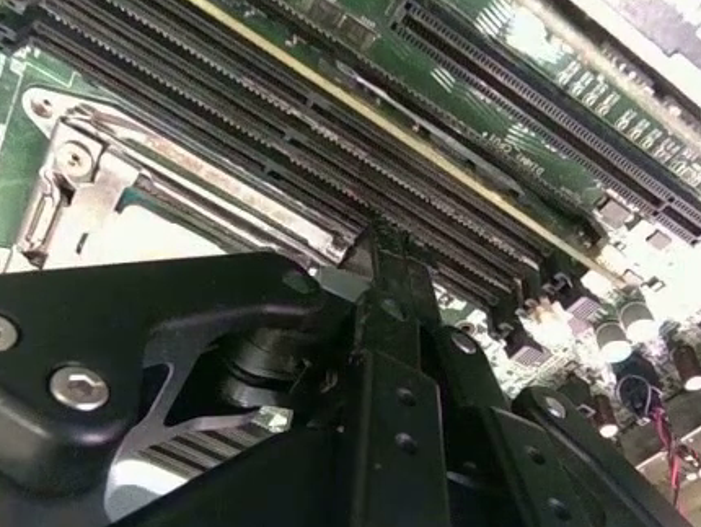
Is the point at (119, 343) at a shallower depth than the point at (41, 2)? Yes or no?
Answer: Yes
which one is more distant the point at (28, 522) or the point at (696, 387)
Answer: The point at (696, 387)
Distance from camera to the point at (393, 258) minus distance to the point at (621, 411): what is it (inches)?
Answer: Around -2.0 inches
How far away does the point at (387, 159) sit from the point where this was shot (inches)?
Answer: Around 6.1 inches
